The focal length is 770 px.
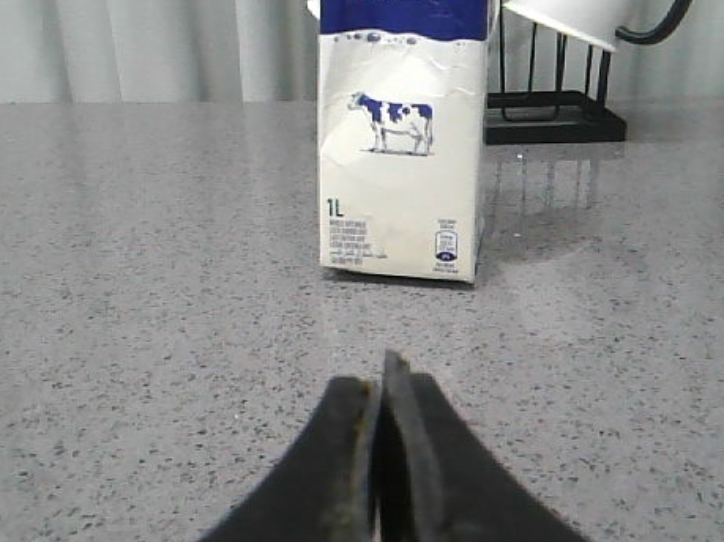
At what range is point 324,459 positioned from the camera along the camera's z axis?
0.091 meters

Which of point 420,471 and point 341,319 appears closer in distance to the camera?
point 420,471

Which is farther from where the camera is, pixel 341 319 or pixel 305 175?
pixel 305 175

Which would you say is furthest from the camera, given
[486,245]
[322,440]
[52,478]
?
[486,245]

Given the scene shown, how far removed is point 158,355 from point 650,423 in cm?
18.7

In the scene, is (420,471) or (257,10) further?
(257,10)

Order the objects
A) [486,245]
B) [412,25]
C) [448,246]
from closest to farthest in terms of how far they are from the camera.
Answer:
1. [412,25]
2. [448,246]
3. [486,245]

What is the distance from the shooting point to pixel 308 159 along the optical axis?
22.45 inches

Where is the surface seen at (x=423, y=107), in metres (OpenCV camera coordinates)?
(0.026, -0.070, 0.330)

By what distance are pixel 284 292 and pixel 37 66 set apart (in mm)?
531

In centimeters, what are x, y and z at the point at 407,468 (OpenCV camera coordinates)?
(0.5, 2.3, 9.2)

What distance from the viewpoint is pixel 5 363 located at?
313mm

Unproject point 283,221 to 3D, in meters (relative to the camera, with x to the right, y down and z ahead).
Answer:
(-0.046, -0.029, 0.453)

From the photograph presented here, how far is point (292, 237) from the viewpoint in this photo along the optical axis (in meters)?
0.429

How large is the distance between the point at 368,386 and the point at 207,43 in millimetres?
710

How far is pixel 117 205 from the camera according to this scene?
1.601 feet

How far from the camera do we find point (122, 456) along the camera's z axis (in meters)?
0.256

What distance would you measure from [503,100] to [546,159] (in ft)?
0.521

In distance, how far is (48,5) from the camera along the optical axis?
746 mm

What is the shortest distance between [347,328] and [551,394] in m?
0.092

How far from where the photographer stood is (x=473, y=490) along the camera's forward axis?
0.082 m

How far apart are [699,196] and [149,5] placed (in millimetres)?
524

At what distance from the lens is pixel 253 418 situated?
0.895 feet
